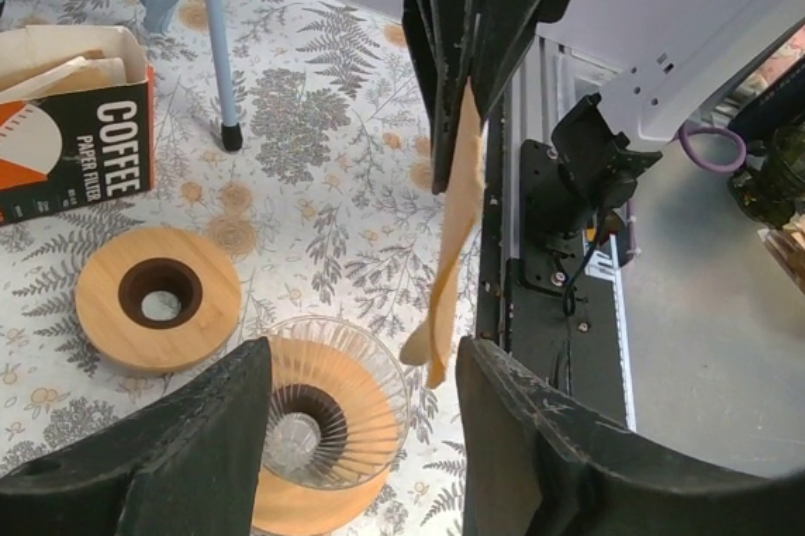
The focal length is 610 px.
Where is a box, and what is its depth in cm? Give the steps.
Pixel: (49, 154)
Edges: (21, 30), (61, 210)
Size in pixels = √((61 - 21)² + (210 - 30)²) = 184 px
True size ≈ 13.6 cm
Distance from the camera = focal length × true size / size in pixels = 610 × 13.6 / 184 = 45.1 cm
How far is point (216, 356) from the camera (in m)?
0.475
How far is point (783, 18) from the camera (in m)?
0.411
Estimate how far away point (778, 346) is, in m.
0.665
